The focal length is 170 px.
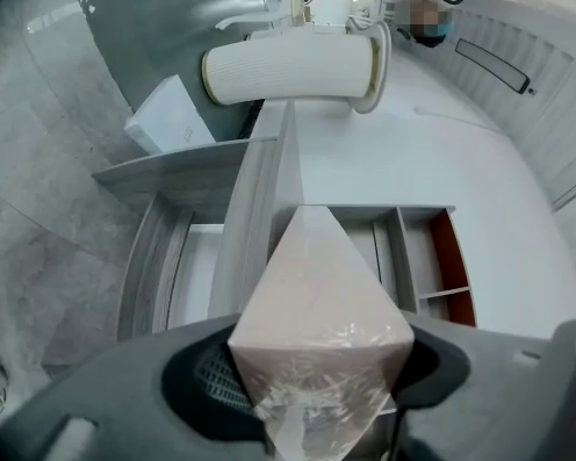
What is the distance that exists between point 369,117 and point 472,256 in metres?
1.052

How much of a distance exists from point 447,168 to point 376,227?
0.697 m

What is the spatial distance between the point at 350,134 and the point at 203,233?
93.5 centimetres

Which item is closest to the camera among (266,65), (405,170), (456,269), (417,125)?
(456,269)

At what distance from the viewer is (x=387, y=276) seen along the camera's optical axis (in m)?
0.528

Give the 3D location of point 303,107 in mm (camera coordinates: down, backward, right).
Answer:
(-863, -1076, 82)

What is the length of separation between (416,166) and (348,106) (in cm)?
69.1

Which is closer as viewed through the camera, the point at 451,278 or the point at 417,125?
the point at 451,278

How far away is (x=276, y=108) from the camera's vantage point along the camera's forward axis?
1107mm

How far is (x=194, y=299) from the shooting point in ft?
1.988

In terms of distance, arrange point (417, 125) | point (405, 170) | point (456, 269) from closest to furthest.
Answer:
point (456, 269) → point (405, 170) → point (417, 125)

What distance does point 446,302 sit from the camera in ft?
1.443

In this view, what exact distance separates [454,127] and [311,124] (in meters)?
1.244

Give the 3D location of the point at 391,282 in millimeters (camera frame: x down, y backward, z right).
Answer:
(182, -512, 343)

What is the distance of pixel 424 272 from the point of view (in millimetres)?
523

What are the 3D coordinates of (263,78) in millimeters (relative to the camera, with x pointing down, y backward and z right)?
(-739, -705, -153)

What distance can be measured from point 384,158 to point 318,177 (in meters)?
0.398

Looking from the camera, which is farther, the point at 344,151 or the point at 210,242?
the point at 344,151

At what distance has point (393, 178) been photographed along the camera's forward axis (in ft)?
2.433

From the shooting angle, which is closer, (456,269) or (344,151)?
(456,269)

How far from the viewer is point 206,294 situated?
1.998ft

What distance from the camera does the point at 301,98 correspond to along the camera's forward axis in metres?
1.143

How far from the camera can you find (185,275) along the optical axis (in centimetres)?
64.6
